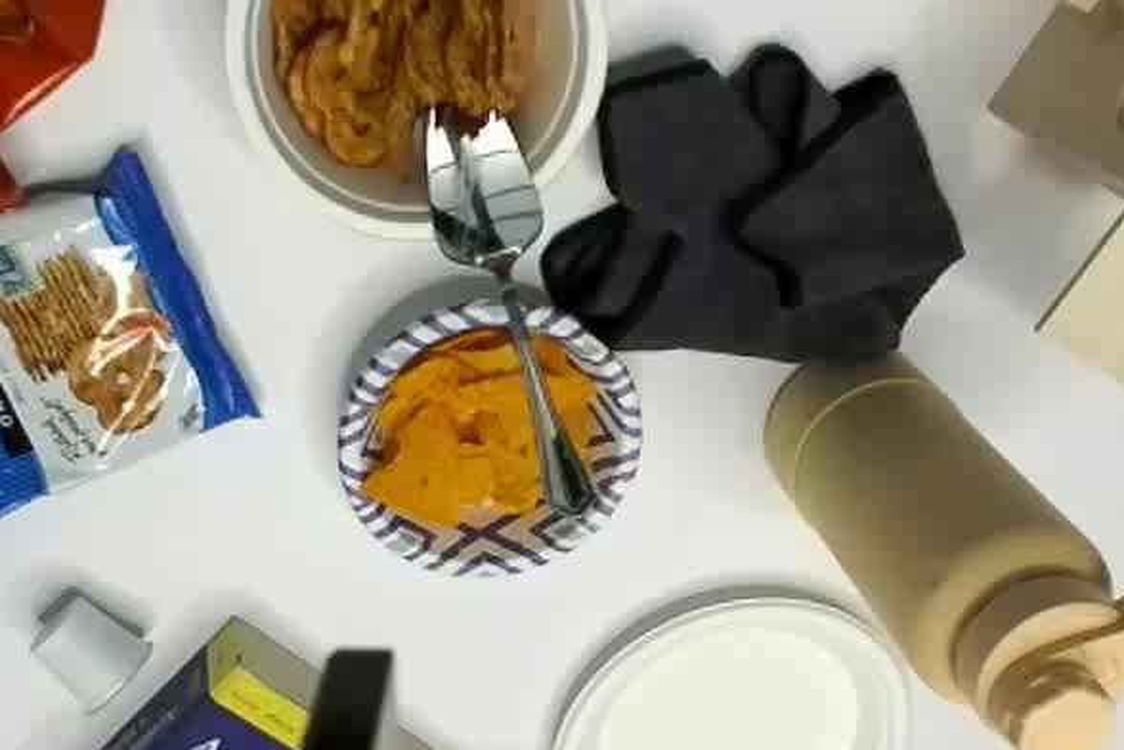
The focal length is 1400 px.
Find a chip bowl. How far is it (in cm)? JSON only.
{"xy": [375, 198], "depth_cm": 60.8}
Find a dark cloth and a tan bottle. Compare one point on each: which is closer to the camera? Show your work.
Dark cloth: pixel (773, 242), depth ≈ 64.9 cm
Tan bottle: pixel (970, 561), depth ≈ 57.1 cm
Comparison: 57.1 < 64.9
Closer to the camera: tan bottle
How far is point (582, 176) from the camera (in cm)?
66.4
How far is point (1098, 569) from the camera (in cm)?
57.3
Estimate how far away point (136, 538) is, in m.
0.727
